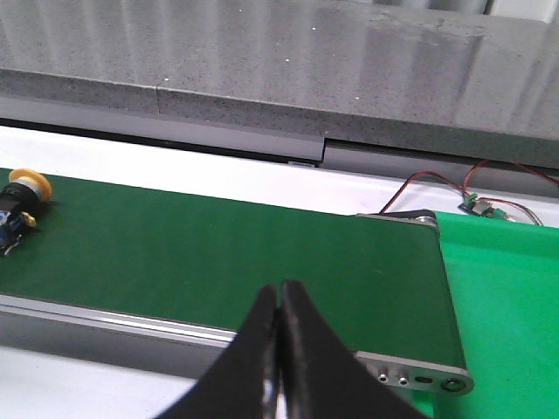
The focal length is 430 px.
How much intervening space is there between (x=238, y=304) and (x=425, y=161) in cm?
36.8

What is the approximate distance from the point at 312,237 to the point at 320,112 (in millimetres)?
212

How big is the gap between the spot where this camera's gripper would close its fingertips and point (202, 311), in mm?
218

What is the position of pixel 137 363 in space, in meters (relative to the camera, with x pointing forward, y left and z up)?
(0.353, 0.113, -0.134)

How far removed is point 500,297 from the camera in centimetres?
43.5

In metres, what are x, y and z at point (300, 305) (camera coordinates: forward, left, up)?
(0.097, -0.005, -0.024)

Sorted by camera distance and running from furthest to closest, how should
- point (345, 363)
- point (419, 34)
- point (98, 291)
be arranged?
point (419, 34), point (98, 291), point (345, 363)

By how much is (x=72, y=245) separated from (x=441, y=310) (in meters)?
0.305

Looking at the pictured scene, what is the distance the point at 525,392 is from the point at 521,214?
252 mm

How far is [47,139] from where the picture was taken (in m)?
0.627

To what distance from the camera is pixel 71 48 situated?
656mm

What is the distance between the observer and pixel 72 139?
0.630 metres

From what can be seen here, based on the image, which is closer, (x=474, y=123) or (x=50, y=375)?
(x=50, y=375)

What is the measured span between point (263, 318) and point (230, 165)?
52.1 centimetres

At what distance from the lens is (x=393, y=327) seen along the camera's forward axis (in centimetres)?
31.8

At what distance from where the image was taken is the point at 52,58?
2.044ft

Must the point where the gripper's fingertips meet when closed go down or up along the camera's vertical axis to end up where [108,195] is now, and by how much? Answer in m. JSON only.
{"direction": "up", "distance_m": 0.035}

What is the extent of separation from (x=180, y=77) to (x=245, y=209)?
0.270m

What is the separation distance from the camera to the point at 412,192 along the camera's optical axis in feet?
1.879

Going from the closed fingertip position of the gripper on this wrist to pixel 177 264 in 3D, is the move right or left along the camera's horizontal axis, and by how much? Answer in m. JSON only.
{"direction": "left", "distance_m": 0.085}

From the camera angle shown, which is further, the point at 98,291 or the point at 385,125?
the point at 385,125

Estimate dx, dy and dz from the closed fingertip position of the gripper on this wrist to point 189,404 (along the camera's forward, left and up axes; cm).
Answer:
(-5.3, 1.6, 0.2)

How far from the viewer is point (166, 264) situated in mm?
355

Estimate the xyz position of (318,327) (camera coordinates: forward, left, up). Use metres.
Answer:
(0.088, -0.008, -0.026)

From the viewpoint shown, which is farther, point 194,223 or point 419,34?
point 419,34

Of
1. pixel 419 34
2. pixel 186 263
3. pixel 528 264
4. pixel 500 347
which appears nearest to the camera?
pixel 186 263

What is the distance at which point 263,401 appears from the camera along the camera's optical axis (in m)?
0.064
